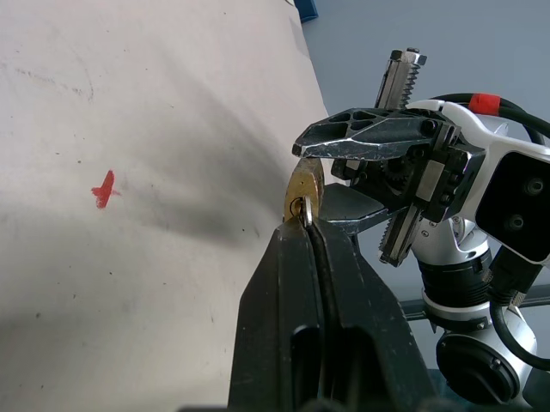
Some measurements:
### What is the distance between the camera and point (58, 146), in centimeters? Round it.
11 cm

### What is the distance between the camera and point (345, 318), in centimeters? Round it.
6 cm

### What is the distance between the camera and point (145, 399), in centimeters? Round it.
11 cm

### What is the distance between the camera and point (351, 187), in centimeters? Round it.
18 cm

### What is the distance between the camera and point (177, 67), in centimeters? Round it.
19 cm

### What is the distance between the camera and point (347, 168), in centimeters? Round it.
19 cm

